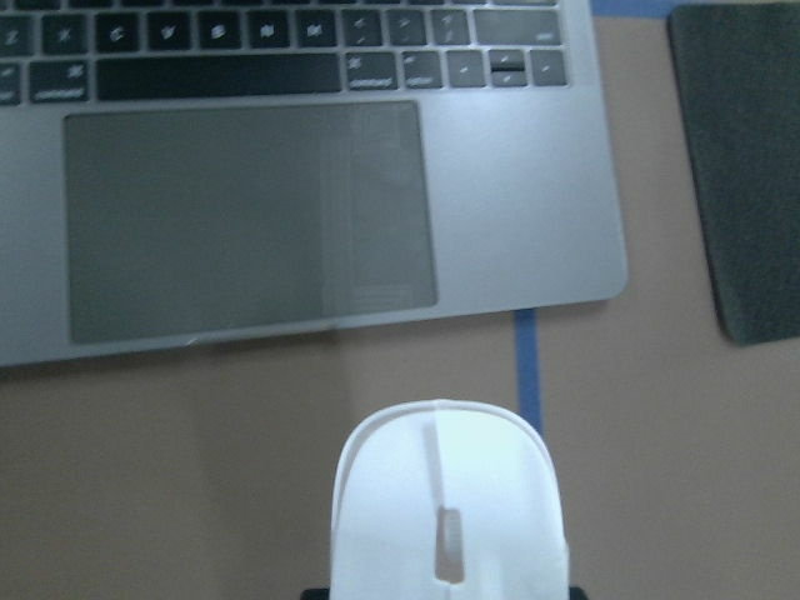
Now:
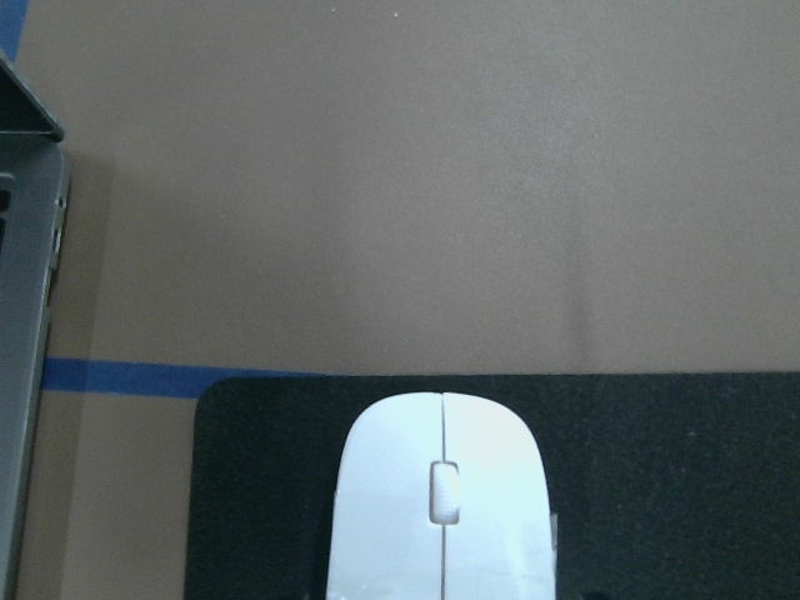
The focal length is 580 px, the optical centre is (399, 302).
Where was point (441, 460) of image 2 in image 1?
out of view
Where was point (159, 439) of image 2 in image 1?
[649, 34]
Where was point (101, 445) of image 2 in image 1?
[616, 39]
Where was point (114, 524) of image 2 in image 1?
[636, 84]
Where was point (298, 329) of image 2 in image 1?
out of view
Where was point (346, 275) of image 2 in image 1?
out of view
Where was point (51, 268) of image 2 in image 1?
out of view
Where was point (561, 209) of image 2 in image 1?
out of view
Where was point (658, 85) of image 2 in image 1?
out of view
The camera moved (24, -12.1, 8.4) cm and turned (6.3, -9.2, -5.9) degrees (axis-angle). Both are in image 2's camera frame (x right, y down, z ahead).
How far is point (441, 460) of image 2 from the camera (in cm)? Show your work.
In image 1: out of view, so can't triangulate
Depth: about 15.1 cm
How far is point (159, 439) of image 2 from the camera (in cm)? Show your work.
In image 1: (649, 34)
Lens distortion: small
Without the rotation = (649, 34) rotated by (-6.3, 9.2, 5.9) degrees = (780, 121)
Parallax in x = 780 - 159 = 621 px
Pixels from centre = 780 - 399 = 381 px
Depth = (focal length * move right - pixels from centre * move ahead) / parallax = (580 * 24 - 381 * 8.4) / 621 = (13920 - 3200.4) / 621 = 10719.6 / 621 = 17.3 cm
